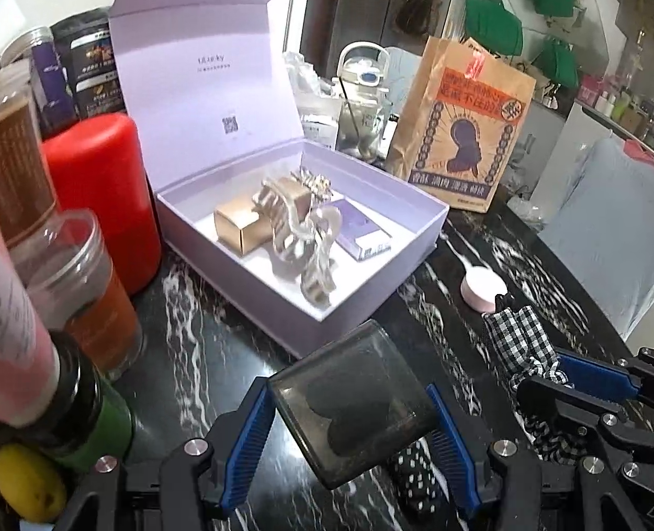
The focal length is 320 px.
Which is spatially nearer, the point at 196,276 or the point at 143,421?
the point at 143,421

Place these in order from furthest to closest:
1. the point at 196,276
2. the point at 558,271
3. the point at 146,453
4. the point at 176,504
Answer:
the point at 558,271 > the point at 196,276 > the point at 146,453 > the point at 176,504

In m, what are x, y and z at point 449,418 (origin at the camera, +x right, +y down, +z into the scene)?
(0.037, 0.046, 0.084)

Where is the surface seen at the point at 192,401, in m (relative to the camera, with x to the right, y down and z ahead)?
(-0.099, 0.094, 0.201)

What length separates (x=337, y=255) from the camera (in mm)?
331

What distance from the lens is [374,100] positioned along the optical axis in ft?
1.698

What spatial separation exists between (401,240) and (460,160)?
156 millimetres

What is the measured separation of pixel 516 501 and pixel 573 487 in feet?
0.073

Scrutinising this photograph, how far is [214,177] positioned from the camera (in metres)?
0.334

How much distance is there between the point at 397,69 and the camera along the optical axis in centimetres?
82.3

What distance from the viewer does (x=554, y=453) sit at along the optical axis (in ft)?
0.358

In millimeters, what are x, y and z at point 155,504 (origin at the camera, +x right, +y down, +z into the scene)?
(-46, 59, 57)

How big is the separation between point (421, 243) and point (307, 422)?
0.811 feet

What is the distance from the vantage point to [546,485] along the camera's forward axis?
5.3 centimetres

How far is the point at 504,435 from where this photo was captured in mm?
201

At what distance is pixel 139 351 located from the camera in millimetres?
221

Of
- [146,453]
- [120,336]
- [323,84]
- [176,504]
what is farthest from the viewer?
[323,84]

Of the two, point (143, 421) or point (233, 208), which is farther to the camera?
point (233, 208)

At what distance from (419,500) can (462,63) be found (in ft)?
1.413

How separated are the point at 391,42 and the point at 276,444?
320.4 centimetres

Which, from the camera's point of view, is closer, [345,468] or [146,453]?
[345,468]

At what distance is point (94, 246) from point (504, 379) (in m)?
0.332

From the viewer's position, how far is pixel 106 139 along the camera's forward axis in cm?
18.1
